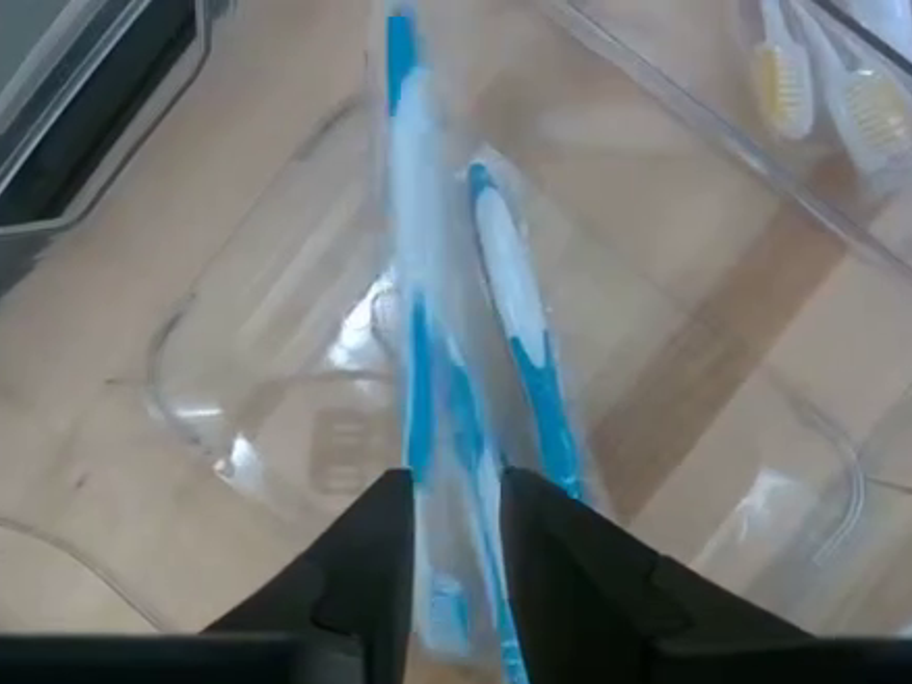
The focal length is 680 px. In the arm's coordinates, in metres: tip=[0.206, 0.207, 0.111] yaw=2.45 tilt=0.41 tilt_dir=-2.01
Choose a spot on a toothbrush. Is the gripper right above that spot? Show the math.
Toothbrush: pixel (782, 71)
Where the gripper would land: (474, 454)
Offset right in the image ≈ 0.104 m
Offset up in the image ≈ 0.127 m
Image right, in the arm's axes = (cos(yaw), sin(yaw)) = (cos(2.45), sin(2.45)) = (-0.770, 0.638)
Image up, in the arm's axes = (-sin(yaw), cos(yaw)) = (-0.638, -0.770)
Move = offset right · image right + offset up · image up = 0.104 · (-0.770, 0.638) + 0.127 · (-0.638, -0.770) = (-0.161, -0.031) m
New position = tip + move = (0.206, 0.207) + (-0.161, -0.031) = (0.045, 0.176) m
Distance to move = √((-0.161)² + (-0.031)²) = 0.164 m
Lined up (within 0.02 m)? 0.164 ≥ 0.02, so no
